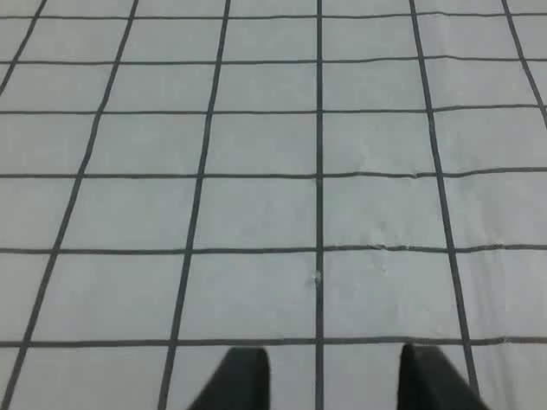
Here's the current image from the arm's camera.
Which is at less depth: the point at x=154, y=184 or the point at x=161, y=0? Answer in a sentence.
Of the point at x=154, y=184 and the point at x=161, y=0, the one in front from the camera's view is the point at x=154, y=184.
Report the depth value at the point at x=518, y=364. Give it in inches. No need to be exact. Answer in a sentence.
The camera sees the point at x=518, y=364 at a depth of 9 in.
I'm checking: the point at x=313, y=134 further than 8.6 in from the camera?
Yep.
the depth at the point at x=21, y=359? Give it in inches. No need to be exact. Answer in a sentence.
From the viewpoint of this photo, the point at x=21, y=359 is 9 in away.
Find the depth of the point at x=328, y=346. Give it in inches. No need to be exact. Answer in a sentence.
Seen from the camera, the point at x=328, y=346 lies at a depth of 9 in.
